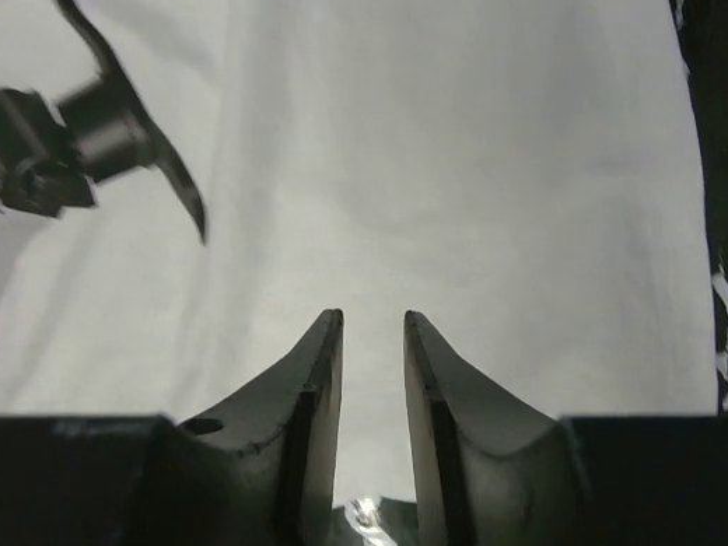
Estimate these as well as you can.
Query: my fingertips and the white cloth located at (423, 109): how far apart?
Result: 0.093 meters
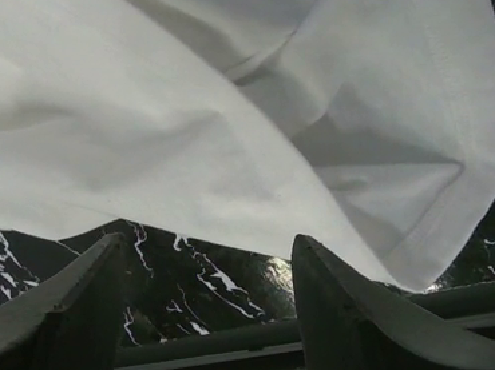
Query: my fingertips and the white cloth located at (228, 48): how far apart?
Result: 0.078 meters
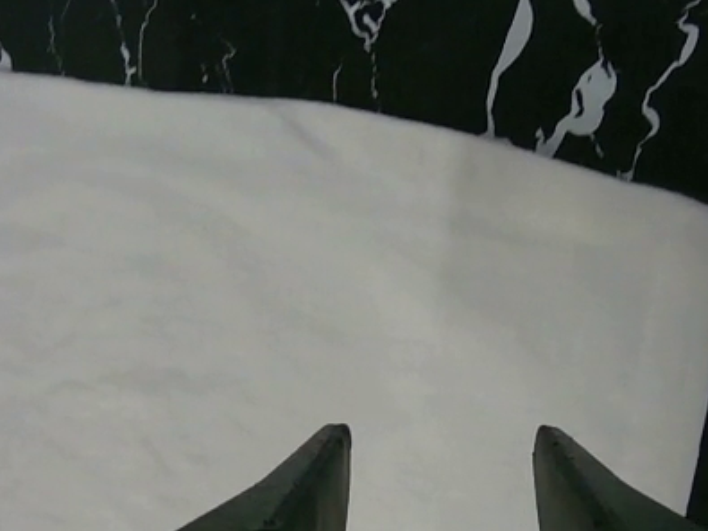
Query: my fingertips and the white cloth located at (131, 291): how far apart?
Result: 0.169 meters
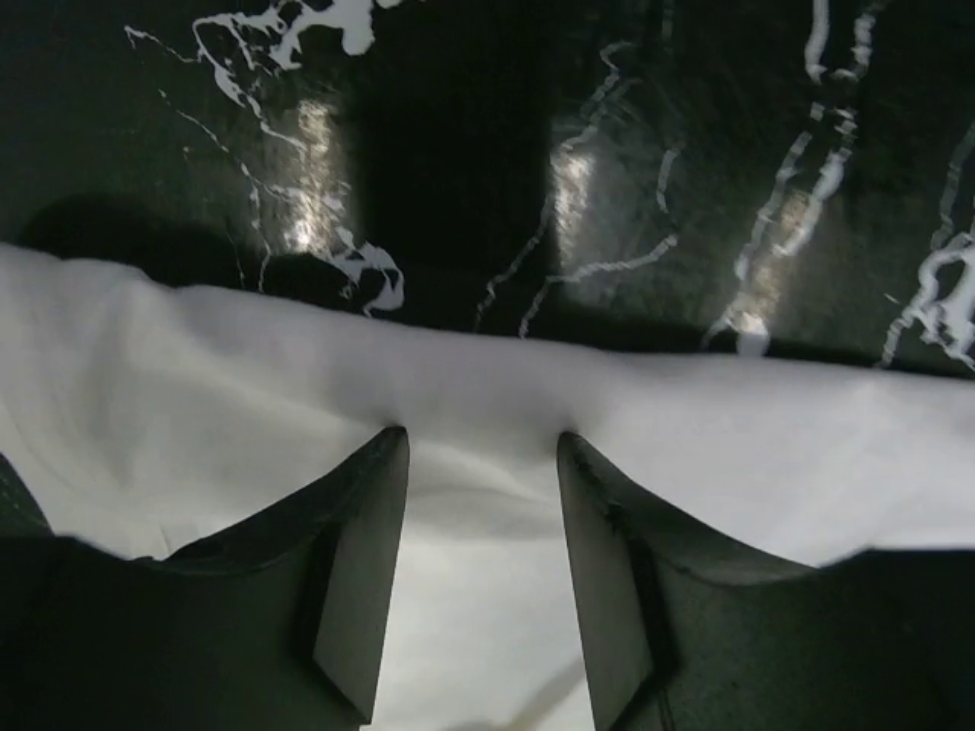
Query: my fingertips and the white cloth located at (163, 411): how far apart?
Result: 0.079 meters
